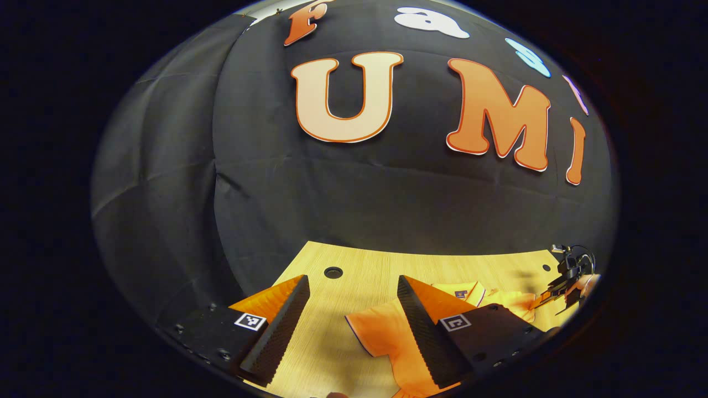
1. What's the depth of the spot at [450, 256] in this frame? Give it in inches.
20.6 in
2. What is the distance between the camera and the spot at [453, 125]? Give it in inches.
13.3 in
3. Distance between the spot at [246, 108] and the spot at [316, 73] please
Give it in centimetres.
25.6 cm
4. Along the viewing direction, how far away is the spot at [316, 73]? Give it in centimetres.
36.3 cm
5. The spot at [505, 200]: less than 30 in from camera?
yes
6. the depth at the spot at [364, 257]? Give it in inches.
22.1 in
